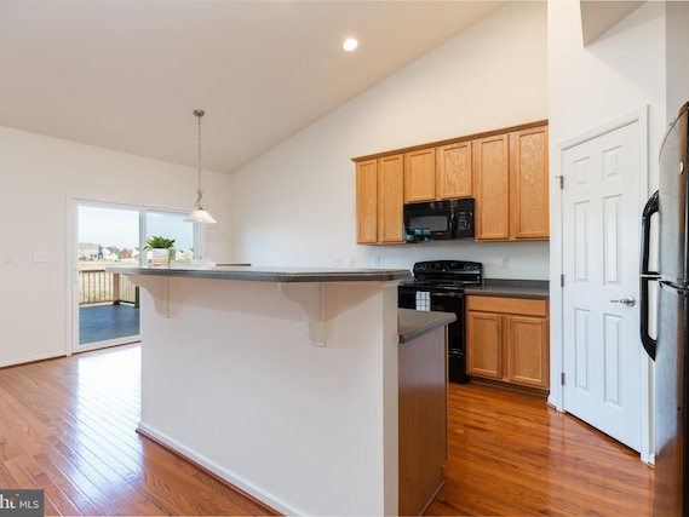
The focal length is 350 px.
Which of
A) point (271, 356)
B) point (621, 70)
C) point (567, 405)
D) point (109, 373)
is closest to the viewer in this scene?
point (271, 356)

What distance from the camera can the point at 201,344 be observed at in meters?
1.98

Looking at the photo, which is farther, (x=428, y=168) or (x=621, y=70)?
(x=428, y=168)

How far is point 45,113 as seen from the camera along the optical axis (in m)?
3.82

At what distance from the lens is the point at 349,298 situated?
137cm

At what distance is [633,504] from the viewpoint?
65.3 inches

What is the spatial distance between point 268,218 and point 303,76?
2394 millimetres

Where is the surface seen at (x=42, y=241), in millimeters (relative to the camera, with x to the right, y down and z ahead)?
(-3600, -204, 4186)

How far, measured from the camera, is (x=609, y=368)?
229 centimetres

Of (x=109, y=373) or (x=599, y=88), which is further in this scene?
(x=109, y=373)

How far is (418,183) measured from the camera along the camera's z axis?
3.93m

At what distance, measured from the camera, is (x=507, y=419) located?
101 inches

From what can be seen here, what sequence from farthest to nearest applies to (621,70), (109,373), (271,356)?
(109,373) → (621,70) → (271,356)

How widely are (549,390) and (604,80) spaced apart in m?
2.38

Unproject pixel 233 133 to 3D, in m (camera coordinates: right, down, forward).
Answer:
(-1.60, -1.80, 5.03)

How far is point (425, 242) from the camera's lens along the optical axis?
13.3 ft

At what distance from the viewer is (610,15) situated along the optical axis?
2167 millimetres

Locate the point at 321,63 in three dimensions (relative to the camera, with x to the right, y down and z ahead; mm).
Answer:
(-262, -2244, 3998)

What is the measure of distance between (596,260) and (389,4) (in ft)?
9.82

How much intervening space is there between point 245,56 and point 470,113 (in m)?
2.51

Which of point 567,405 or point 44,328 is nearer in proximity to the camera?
point 567,405

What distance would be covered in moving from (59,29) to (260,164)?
321 centimetres

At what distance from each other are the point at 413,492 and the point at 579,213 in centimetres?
223
